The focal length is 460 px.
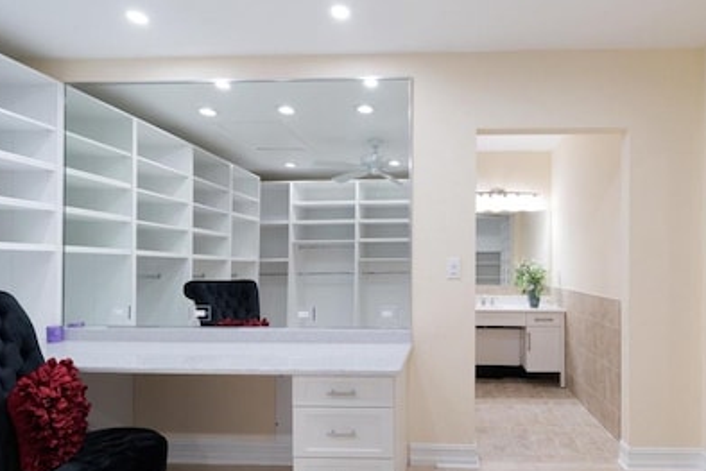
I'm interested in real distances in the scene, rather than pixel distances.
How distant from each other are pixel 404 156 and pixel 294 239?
2.73 ft

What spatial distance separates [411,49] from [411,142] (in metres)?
0.53

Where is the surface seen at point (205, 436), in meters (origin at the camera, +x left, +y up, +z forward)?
(0.88, -1.25, 2.97)

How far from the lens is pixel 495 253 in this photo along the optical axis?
4822mm

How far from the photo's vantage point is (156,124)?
3152 millimetres

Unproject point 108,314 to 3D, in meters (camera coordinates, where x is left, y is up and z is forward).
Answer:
(1.45, -0.50, 3.10)

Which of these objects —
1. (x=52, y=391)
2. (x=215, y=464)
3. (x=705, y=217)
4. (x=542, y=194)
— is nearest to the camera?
(x=52, y=391)

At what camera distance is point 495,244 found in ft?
15.8

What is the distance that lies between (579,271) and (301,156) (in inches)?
100

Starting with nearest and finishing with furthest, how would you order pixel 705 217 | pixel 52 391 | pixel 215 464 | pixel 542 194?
pixel 52 391
pixel 705 217
pixel 215 464
pixel 542 194

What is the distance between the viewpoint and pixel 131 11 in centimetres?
260

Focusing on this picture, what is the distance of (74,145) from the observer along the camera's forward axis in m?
3.15

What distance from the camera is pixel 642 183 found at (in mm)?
2473

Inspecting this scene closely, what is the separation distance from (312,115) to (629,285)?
2.17m

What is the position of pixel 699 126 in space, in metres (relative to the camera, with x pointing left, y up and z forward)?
(-2.04, 0.64, 2.42)

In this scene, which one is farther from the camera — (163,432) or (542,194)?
(542,194)

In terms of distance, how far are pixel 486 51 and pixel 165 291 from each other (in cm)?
241

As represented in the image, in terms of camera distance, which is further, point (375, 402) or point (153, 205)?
point (153, 205)

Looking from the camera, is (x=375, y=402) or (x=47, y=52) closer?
(x=375, y=402)

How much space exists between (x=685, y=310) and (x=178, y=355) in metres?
2.83

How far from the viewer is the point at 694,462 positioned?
7.49 ft

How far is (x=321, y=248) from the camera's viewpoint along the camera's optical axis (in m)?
2.88

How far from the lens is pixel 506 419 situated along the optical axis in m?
3.33
